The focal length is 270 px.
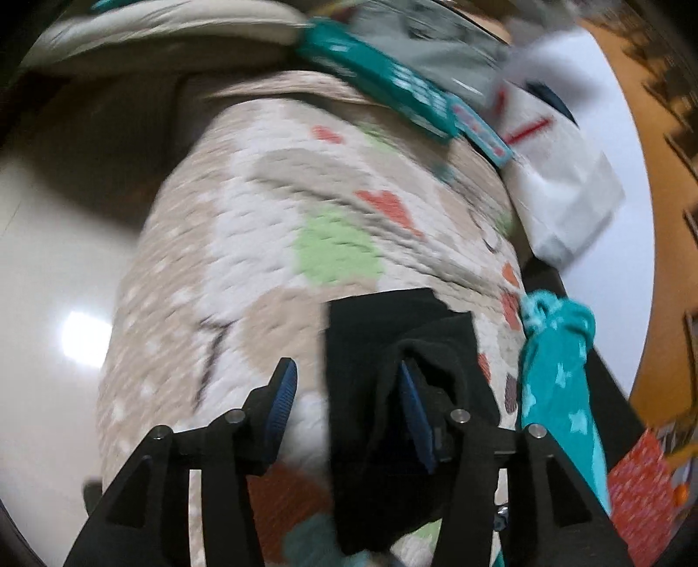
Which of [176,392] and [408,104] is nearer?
[176,392]

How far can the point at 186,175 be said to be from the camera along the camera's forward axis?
0.679 ft

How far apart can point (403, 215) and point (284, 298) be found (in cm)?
21.0

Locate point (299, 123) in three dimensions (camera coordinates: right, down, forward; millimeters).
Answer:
(-60, -211, 281)

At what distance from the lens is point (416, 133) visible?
1.383 ft

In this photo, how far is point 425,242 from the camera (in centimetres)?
30.5

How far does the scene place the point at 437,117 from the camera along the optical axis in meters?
0.38

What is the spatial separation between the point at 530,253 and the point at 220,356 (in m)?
0.75

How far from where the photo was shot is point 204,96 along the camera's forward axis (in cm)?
25.6

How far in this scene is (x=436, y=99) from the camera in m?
0.39

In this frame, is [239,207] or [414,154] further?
[414,154]

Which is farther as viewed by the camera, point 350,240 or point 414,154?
point 414,154

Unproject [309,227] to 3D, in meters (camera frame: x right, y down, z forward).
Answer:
(-0.034, -0.059, 0.232)

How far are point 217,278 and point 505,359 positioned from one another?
43.9 cm

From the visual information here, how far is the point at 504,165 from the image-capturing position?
1.789 feet

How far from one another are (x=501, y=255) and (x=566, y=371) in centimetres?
28.0

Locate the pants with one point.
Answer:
[374,349]

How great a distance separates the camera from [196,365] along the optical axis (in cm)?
14.6
